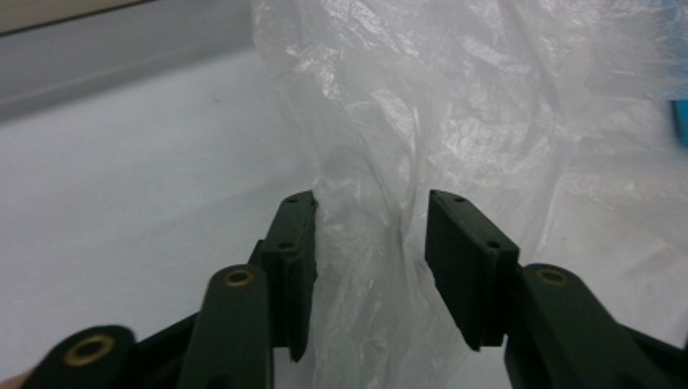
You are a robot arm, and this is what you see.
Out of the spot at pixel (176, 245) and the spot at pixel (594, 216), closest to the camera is the spot at pixel (176, 245).
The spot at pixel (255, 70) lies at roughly 0.124 m from the camera.
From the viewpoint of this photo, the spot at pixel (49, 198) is 0.108 m away.
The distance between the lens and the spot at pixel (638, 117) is 0.155 m.
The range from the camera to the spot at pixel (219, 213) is 0.114 m.
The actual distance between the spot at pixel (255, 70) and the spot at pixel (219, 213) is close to 0.052 m.
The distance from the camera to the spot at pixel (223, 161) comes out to 0.119 m.
